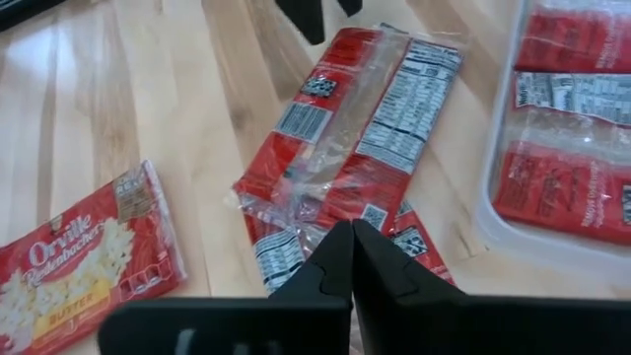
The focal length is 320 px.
Operator: Which object is closer to the gripper's fingertips, the barcode strip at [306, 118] or the popcorn bag at [97, 260]?
Robot: The barcode strip
Operator: Which vertical image direction gets the gripper out of the way of the nutrition label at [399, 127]?
Robot: Down
Operator: To line up with the nutrition label, should the gripper sidestep left or right?
Robot: Right
